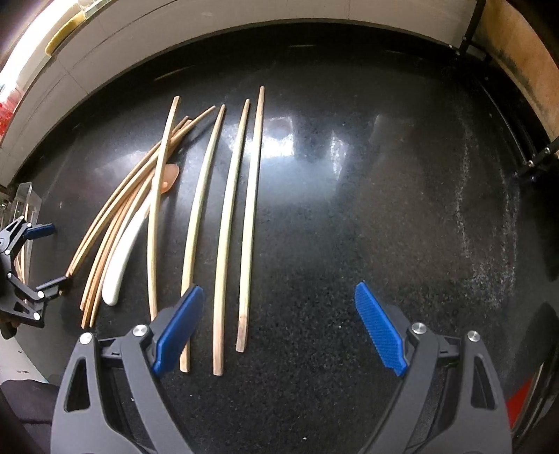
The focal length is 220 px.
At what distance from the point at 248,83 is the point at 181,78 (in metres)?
0.11

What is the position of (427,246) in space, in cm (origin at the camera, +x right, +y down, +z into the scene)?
(11.2, 1.3, 13.5)

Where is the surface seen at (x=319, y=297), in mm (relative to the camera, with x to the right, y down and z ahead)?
(25, 45, 135)

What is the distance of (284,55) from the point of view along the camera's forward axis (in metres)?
0.20

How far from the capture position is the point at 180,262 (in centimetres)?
14.9

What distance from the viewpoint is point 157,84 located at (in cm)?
22.0

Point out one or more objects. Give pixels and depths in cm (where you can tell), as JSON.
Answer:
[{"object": "wooden panel", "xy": [524, 63]}, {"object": "pale wall", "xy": [205, 20]}, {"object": "white-handled spoon", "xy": [122, 251], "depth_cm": 14.8}, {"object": "black stone counter", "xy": [349, 210], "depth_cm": 14.8}]

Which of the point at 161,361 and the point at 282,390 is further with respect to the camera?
the point at 282,390

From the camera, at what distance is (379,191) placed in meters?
0.15

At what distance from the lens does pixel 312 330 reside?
0.13 meters

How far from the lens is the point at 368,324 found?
0.09 m

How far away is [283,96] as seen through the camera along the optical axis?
0.599ft

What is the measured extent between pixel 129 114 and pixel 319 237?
29.4 cm

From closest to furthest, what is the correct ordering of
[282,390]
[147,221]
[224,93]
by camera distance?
[282,390]
[147,221]
[224,93]

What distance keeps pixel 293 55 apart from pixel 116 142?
0.821ft

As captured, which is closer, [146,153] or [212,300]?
[212,300]

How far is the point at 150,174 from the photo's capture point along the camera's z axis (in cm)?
16.7

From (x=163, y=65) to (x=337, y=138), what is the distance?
10.96 inches
